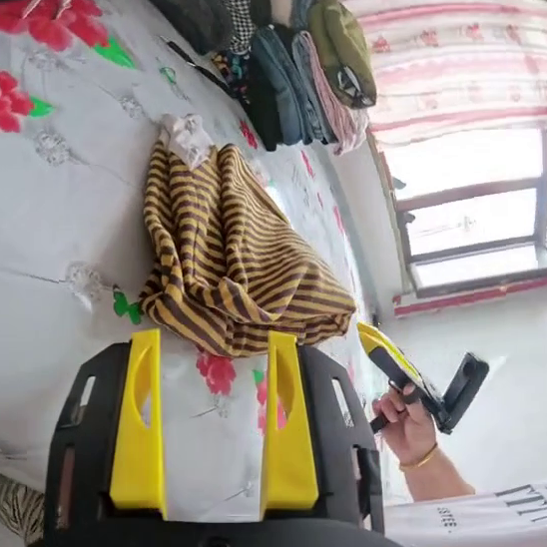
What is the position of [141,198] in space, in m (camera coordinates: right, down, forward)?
(-0.161, -0.101, 0.325)

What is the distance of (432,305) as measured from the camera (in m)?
2.99

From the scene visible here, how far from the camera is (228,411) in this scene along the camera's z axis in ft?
1.18

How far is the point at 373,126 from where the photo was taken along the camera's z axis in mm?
2141

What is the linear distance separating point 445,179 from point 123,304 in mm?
3142

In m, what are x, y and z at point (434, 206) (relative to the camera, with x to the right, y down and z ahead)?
(1.731, -0.774, 2.797)

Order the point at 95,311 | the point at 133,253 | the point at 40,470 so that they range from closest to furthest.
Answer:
the point at 40,470, the point at 95,311, the point at 133,253

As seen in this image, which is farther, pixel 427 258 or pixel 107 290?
pixel 427 258

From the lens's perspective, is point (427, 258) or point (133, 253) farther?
point (427, 258)

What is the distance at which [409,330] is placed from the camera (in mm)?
3173

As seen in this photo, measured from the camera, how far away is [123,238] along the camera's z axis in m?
0.28

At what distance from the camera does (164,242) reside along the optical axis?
0.27 metres

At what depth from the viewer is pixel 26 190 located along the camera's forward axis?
183 millimetres

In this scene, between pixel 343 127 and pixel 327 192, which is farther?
pixel 327 192

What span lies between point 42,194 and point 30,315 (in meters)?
0.12

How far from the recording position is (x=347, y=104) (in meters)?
0.82

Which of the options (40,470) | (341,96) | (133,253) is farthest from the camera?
(341,96)

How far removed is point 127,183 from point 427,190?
3067 millimetres

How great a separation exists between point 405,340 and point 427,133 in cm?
220.3

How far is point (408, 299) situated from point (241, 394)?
3.13 meters

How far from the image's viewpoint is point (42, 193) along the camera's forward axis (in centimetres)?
19.8

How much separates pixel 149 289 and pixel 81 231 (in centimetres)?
9.5

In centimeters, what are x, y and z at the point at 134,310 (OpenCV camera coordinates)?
(-14.2, 3.5, 26.1)
